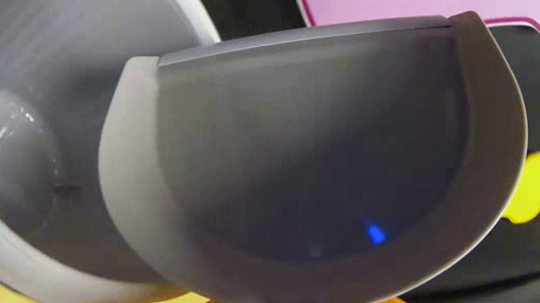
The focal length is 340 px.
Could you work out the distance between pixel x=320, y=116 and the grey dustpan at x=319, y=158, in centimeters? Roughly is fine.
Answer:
2 centimeters.
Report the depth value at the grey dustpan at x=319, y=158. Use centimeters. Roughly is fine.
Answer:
15 centimeters.
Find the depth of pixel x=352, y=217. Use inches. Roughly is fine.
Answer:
6 inches.
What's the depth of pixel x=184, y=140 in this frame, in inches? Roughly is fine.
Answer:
7 inches.
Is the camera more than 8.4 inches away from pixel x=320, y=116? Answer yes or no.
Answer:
No.
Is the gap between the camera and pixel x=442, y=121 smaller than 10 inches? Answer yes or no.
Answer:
Yes.
